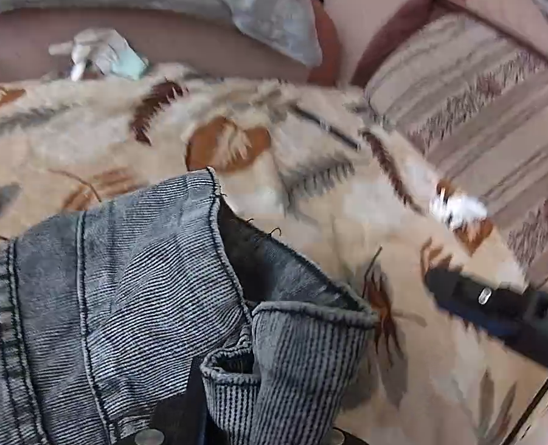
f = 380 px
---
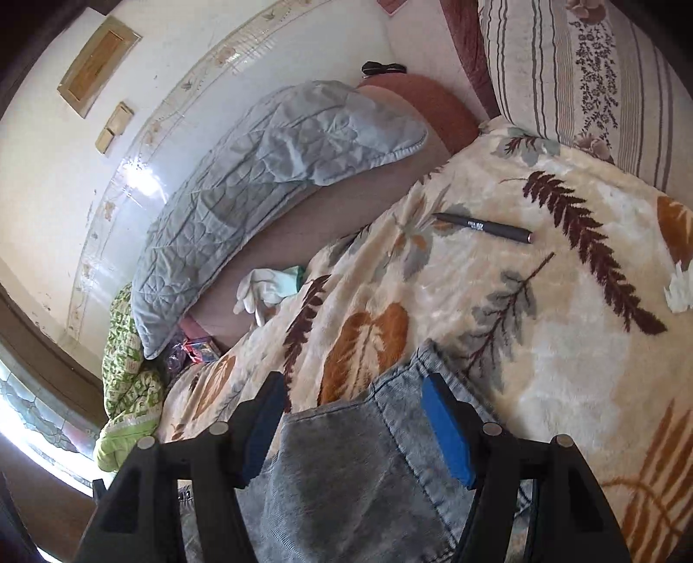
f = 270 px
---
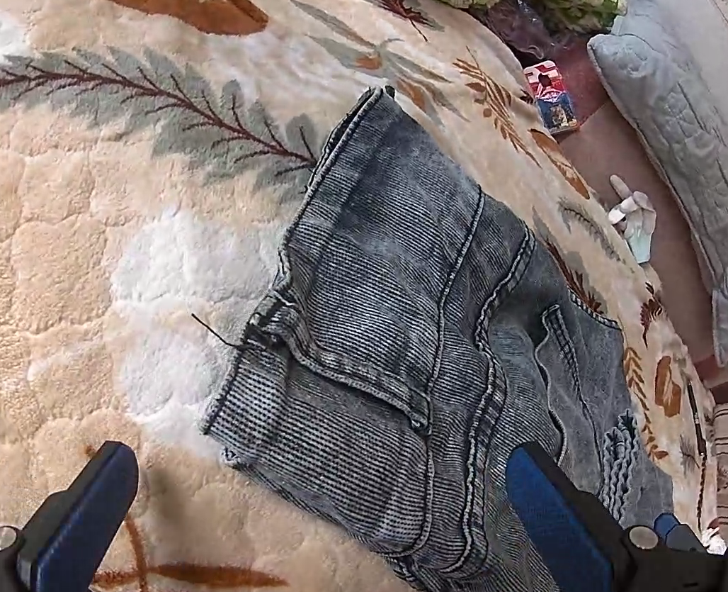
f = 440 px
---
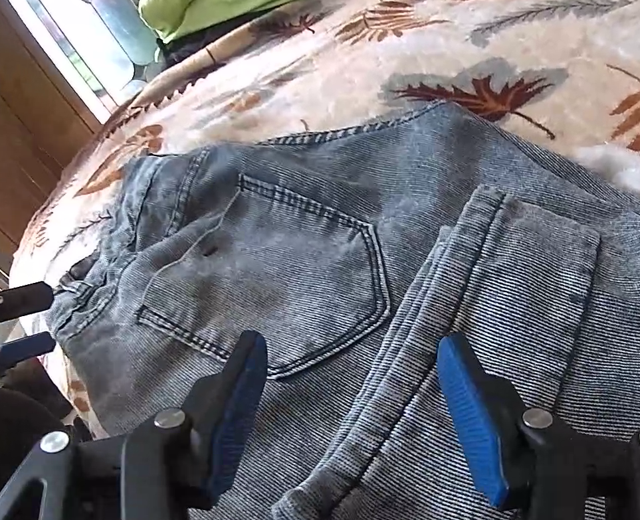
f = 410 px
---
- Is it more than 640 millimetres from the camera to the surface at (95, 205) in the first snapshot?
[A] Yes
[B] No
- [B]
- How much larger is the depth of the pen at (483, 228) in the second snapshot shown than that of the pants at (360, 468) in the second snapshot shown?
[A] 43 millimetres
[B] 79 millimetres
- [B]
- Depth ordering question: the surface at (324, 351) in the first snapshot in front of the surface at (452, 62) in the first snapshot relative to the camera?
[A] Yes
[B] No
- [A]
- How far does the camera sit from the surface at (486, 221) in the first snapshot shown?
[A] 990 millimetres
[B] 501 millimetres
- [B]
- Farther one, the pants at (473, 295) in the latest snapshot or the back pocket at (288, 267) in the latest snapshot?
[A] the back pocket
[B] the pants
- [A]
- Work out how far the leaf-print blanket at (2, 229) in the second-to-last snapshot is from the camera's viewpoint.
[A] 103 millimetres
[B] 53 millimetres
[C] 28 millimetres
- [A]
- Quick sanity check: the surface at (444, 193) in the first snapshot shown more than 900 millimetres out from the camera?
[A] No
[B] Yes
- [A]
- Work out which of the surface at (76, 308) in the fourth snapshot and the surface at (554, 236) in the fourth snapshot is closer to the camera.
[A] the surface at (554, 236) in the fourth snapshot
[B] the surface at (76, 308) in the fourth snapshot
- [A]
